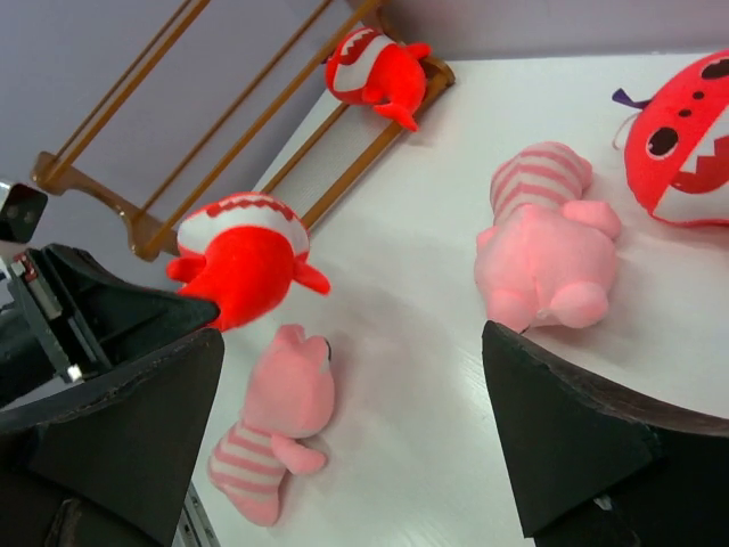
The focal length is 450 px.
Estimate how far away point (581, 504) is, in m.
0.081
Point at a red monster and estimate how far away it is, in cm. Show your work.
Position in the image: (677, 148)
Edge pixels: (670, 81), (670, 222)
Span in pixels = 222 - 81 = 141 px
Real span: about 10.4 cm
Distance from the camera = focal length * real span / span in pixels = 450 * 10.4 / 141 = 33.2 cm
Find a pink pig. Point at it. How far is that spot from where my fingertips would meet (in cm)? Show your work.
Where the fingertips would meet: pixel (350, 335), depth: about 14.9 cm
Pink pig: pixel (289, 396), depth: about 44.2 cm
Ahead = object depth - fingertip depth = 44.2 - 14.9 = 29.3 cm
Right of the fingertips: about -7.0 cm
Down from the fingertips: about 9.8 cm
Straight-line distance = sqrt(ahead^2 + right^2 + down^2) = sqrt(29.3^2 + (-7.0)^2 + 9.8^2) = 31.7 cm
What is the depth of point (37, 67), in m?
0.659
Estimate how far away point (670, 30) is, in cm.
43.6
